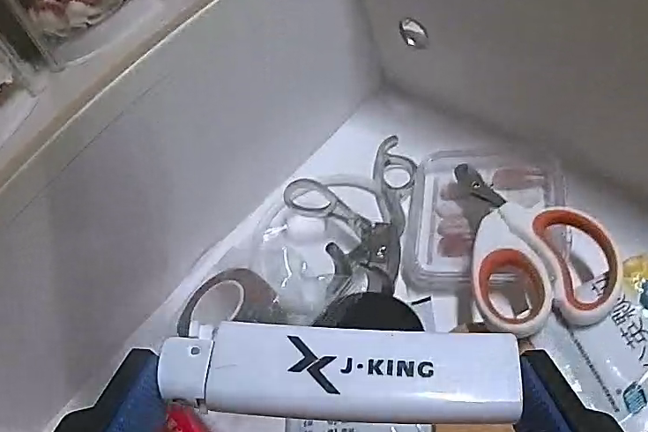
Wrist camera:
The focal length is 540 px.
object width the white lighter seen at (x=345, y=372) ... 18mm
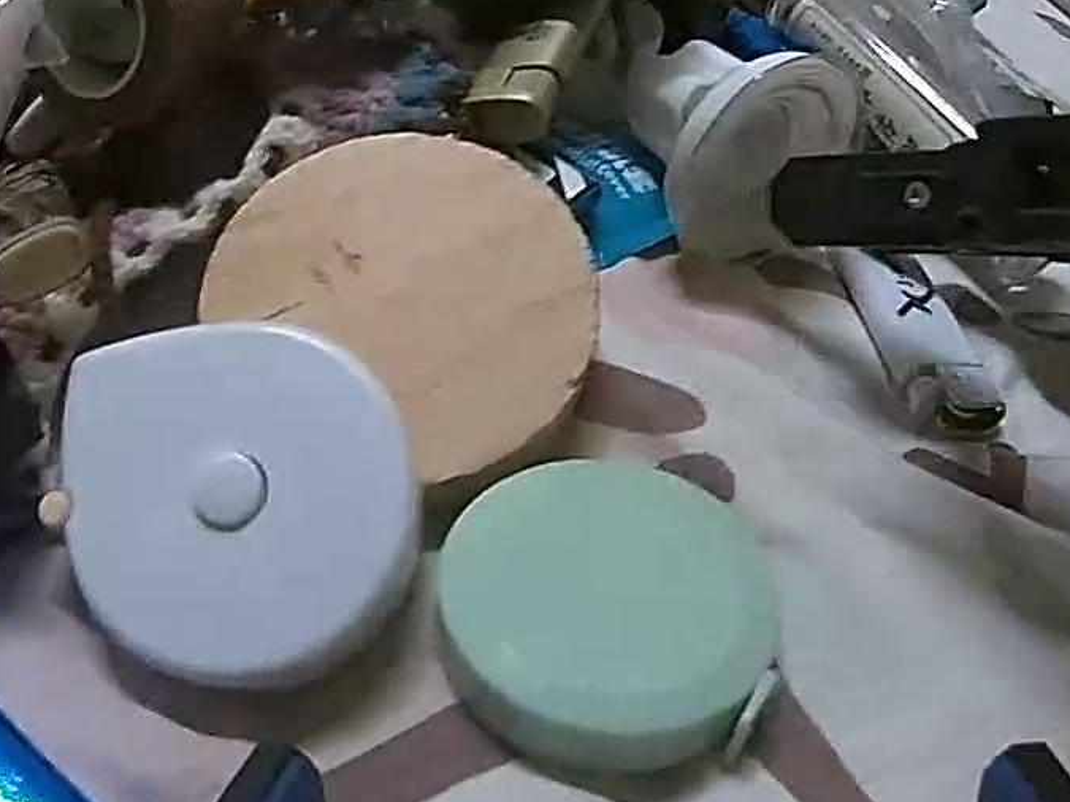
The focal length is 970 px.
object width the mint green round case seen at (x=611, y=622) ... 44mm
